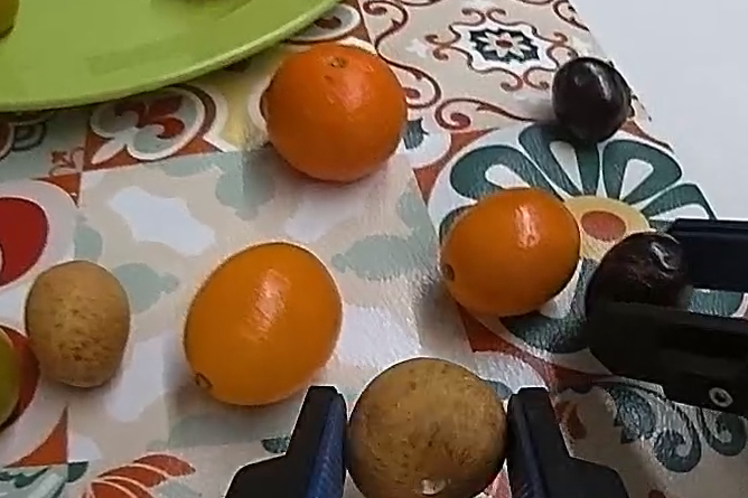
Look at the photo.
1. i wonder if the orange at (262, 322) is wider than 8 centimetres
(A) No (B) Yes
A
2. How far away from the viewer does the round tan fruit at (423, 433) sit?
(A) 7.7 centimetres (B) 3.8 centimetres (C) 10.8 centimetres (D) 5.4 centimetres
C
